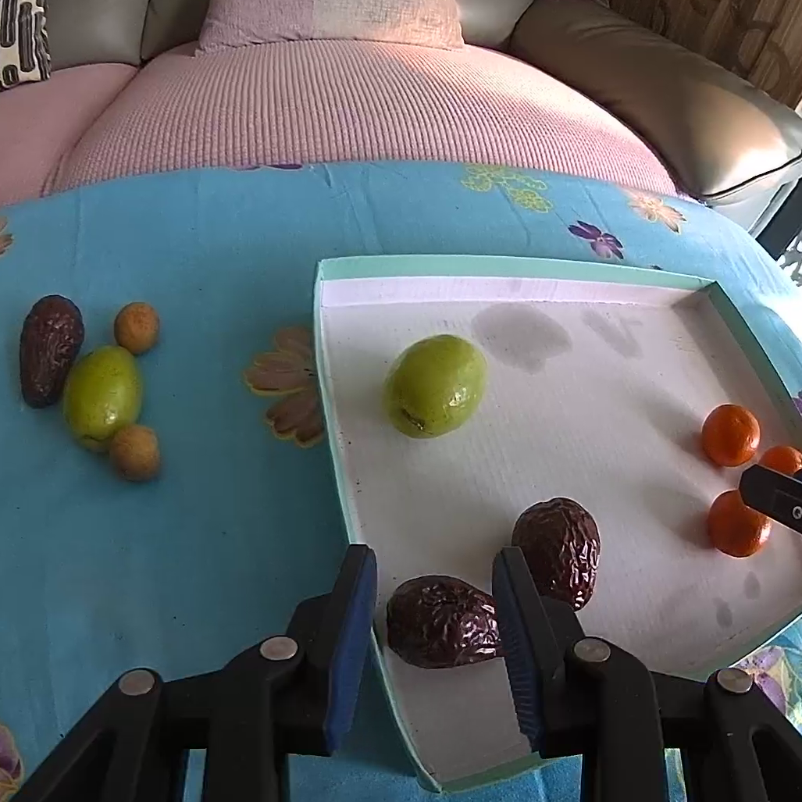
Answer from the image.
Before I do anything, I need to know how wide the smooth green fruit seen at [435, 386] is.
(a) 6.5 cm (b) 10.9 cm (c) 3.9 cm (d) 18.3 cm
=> (c)
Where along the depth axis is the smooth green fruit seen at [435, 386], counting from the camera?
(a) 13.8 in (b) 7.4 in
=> (b)
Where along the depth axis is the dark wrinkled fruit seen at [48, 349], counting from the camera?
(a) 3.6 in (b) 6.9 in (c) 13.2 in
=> (b)
